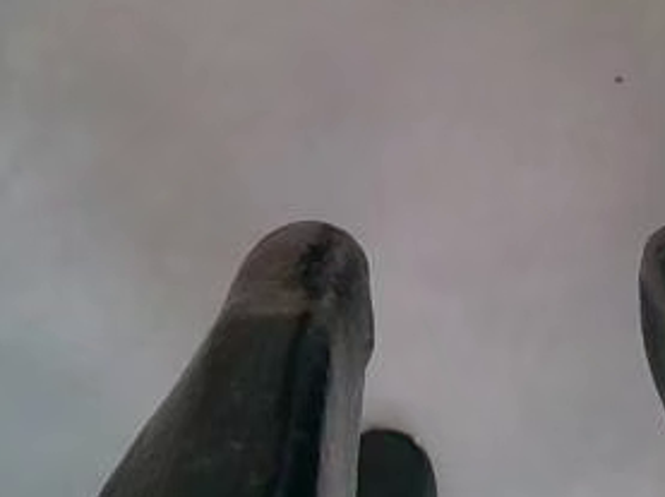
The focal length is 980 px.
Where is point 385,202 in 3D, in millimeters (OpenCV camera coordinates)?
(38, -34, 683)

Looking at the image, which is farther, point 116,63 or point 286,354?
point 116,63

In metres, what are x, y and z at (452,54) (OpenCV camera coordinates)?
(0.088, -0.144, 0.689)

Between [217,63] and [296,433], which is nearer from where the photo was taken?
[296,433]

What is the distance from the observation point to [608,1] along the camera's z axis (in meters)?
0.677

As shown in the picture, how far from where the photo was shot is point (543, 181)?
0.668 metres

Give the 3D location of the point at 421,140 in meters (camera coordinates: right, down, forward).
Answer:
(0.065, -0.079, 0.684)

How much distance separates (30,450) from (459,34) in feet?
1.398

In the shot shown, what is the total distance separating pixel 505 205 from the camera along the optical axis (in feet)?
2.198

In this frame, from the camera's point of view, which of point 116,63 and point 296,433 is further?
point 116,63

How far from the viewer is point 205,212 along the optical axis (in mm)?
700

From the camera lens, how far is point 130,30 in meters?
0.728

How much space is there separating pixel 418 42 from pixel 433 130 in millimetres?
69

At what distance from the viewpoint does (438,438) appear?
0.657 metres

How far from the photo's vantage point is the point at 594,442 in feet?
2.102

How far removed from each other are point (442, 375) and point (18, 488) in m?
0.306

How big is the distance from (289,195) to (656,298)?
602mm

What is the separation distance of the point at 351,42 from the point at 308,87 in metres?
0.047

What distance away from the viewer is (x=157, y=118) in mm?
714

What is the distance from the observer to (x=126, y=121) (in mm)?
717

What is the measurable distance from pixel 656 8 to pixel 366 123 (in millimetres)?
229
